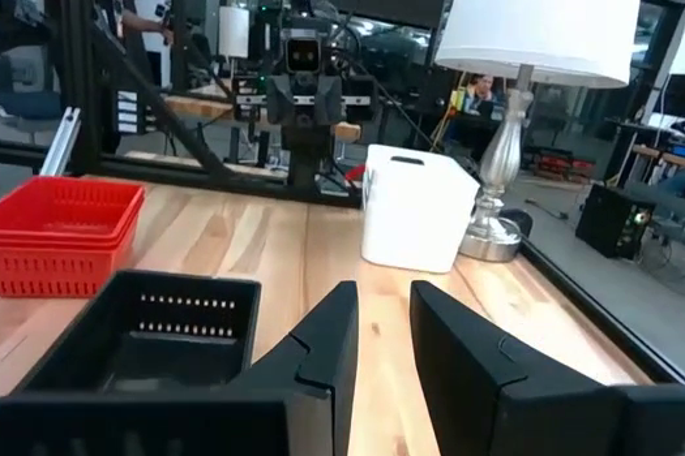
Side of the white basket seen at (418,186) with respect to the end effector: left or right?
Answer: Right
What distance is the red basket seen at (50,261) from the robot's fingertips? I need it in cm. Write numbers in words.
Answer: Thirty-six centimetres
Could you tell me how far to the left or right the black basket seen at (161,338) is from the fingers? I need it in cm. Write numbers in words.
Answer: Left: sixteen centimetres
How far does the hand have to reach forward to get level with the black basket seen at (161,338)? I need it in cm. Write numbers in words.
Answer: Nineteen centimetres
